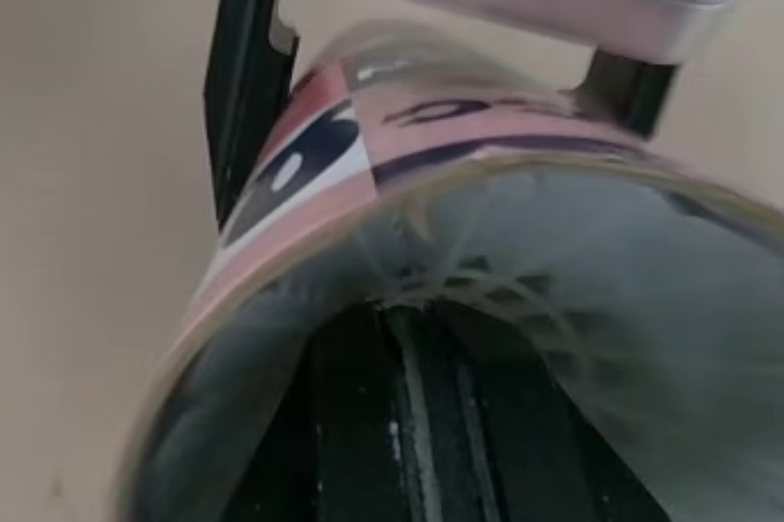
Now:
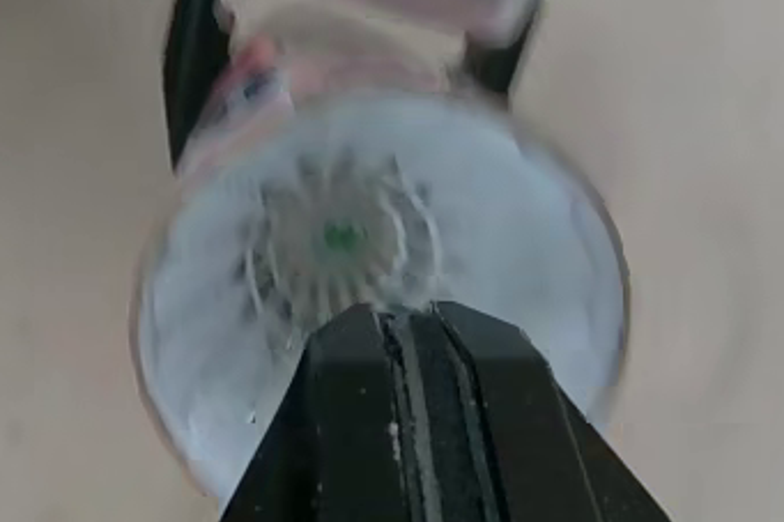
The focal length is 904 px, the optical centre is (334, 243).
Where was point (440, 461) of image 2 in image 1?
on the gripper
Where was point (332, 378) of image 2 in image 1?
on the gripper
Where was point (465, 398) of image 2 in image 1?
on the gripper
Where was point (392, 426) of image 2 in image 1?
on the gripper
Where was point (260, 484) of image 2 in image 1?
on the gripper
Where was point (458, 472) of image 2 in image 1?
on the gripper
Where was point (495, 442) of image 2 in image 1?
on the gripper
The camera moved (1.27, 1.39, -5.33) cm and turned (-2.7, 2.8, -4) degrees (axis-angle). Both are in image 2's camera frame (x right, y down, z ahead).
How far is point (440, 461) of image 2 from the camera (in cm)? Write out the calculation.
Same point in image 1: it moves with the camera, so can't triangulate
Depth by eye ≈ 6.6 cm
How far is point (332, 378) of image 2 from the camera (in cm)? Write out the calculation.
Same point in image 1: it moves with the camera, so can't triangulate
Depth by eye ≈ 7.3 cm
